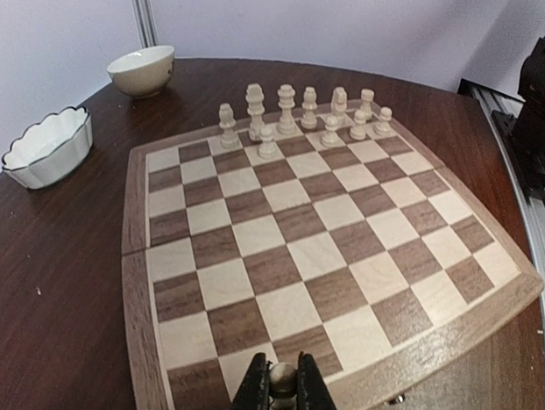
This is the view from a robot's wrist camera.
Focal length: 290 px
Of the point at (x=29, y=277) and the point at (x=522, y=263), the more remote from the camera is the point at (x=29, y=277).
The point at (x=189, y=310) has a depth from the camera of 163 mm.
Measured from the camera, the point at (x=74, y=147) is 297 mm away.
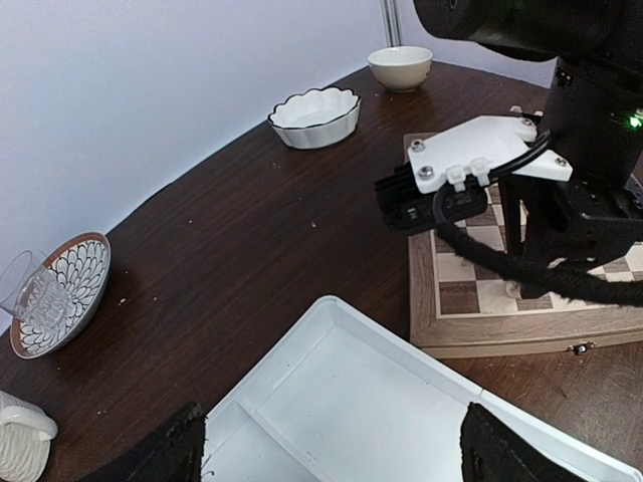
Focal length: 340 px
Of the point at (x=72, y=277) and the point at (x=381, y=112), the more remote from the camera is the point at (x=381, y=112).
The point at (x=401, y=263) has a depth from the camera of 311 mm.
Measured from the camera, the point at (x=481, y=321) is 229 mm away.
